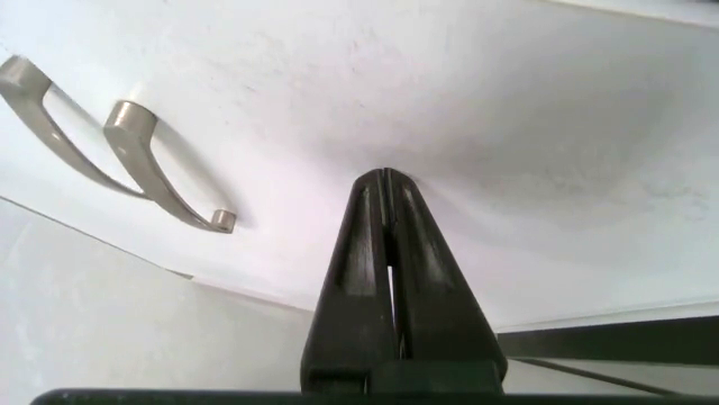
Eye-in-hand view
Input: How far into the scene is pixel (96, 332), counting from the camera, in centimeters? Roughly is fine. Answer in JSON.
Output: {"estimate_cm": 85}
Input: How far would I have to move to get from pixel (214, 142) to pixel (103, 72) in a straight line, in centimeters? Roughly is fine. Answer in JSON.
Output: {"estimate_cm": 5}
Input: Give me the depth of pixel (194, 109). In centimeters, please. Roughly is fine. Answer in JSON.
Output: {"estimate_cm": 16}
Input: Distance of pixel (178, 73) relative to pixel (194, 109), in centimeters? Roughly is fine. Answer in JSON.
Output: {"estimate_cm": 2}
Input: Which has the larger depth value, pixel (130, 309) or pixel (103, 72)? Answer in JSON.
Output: {"estimate": "pixel (130, 309)"}
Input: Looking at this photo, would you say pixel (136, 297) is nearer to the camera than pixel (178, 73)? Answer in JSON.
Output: {"estimate": false}
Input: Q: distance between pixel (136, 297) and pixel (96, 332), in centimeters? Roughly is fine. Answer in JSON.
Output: {"estimate_cm": 11}
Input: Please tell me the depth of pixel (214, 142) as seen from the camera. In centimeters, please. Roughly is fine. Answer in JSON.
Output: {"estimate_cm": 18}
